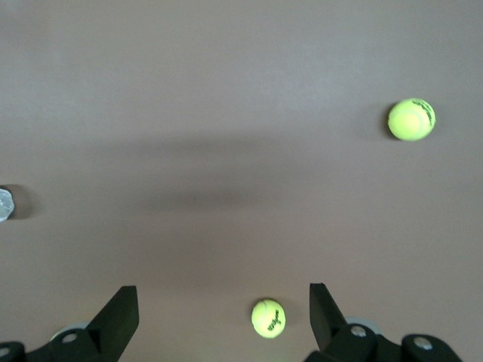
sideways move to the ball at (411, 122):
28 centimeters to the right
fingertip plane to the ball at (411, 122):
30 centimeters
Image vertical correction to aim the fingers at the ball at (411, 122):
up
